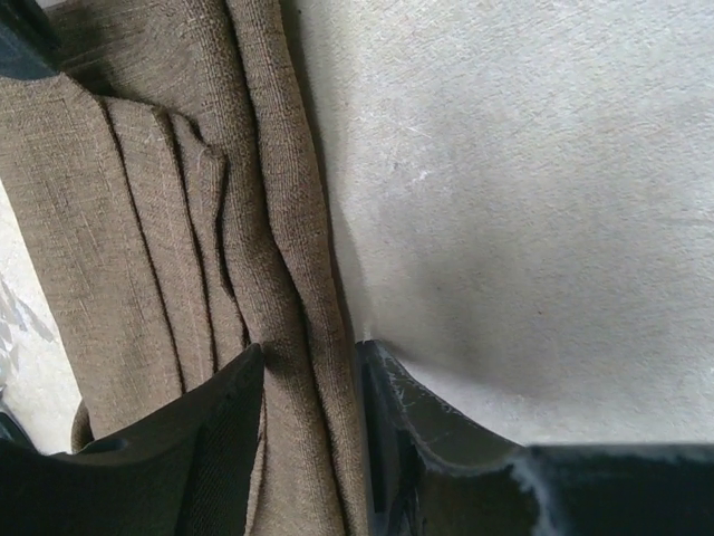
camera-to-point at (560, 98) distance - 4.2 inches
depth of the point at (273, 417) - 6.2 inches
lens-to-point at (536, 415) distance - 5.3 inches
farther of the point at (115, 178) and the point at (568, 357) - the point at (115, 178)
the point at (606, 350) z distance from camera - 4.7 inches
depth reading for the point at (540, 172) - 4.5 inches
